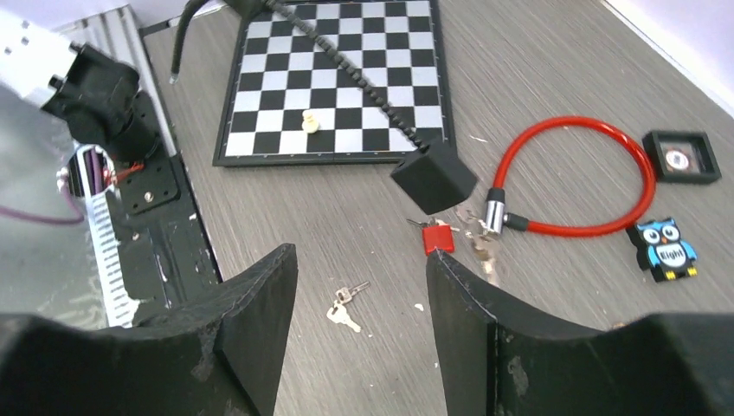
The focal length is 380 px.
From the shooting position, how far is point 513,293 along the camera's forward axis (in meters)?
0.423

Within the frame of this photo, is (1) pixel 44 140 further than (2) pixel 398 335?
Yes

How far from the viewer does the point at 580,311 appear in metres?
0.412

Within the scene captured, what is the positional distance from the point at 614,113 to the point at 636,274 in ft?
0.756

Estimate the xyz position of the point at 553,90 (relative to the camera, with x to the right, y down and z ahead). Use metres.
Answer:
(0.267, -0.172, 0.539)

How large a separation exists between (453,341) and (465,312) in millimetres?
17

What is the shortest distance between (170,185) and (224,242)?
0.110 m

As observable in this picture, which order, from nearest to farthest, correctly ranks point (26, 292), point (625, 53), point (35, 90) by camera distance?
point (35, 90)
point (26, 292)
point (625, 53)

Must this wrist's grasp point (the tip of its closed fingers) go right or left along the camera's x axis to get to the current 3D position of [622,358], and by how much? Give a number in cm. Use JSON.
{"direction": "right", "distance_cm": 3.0}

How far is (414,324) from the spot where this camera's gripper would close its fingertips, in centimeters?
29.0

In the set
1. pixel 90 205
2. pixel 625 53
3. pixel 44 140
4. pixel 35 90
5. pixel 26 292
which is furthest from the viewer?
pixel 625 53

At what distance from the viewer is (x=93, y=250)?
458mm

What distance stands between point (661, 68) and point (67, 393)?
728 mm

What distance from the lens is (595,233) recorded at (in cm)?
44.0

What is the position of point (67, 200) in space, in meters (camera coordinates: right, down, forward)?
(-0.399, -0.011, 0.489)

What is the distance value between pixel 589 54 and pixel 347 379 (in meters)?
0.576

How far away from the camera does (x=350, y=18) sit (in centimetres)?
58.3

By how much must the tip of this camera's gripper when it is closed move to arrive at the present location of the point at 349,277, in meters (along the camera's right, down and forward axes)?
(-0.020, 0.063, 0.286)

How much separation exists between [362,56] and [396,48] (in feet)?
0.175

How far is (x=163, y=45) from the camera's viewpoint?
0.605m

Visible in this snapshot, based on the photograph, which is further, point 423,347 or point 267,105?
point 267,105

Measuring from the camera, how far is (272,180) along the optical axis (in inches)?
19.37

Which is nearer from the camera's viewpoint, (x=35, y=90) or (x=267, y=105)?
(x=35, y=90)

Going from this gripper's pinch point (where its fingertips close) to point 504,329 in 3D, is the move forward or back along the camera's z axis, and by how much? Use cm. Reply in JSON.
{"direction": "back", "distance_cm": 8.4}

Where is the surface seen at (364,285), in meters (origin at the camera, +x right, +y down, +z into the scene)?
(-0.005, 0.088, 0.431)

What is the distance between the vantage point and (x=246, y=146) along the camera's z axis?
0.491 m

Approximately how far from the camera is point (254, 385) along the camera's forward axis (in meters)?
0.090
